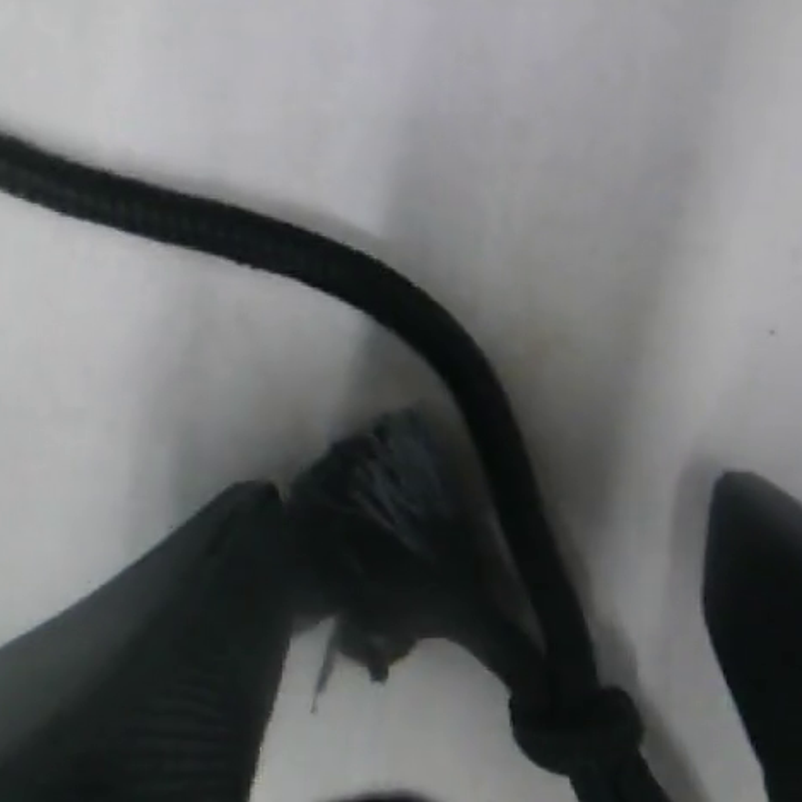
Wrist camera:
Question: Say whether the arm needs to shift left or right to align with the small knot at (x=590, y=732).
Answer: right

